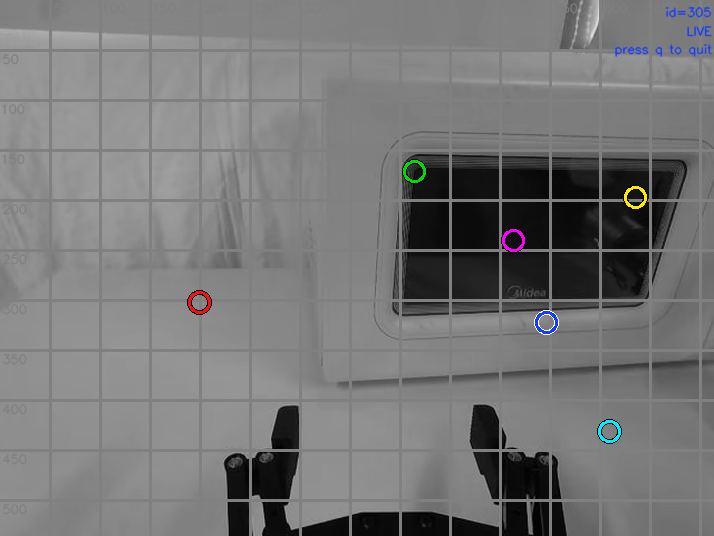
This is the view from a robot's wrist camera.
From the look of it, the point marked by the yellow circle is 34 centimeters from the camera.
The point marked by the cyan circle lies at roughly 34 centimeters from the camera.
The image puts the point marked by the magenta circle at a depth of 34 centimeters.
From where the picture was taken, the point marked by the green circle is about 30 centimeters away.
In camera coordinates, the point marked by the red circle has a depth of 53 centimeters.
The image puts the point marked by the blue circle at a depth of 37 centimeters.
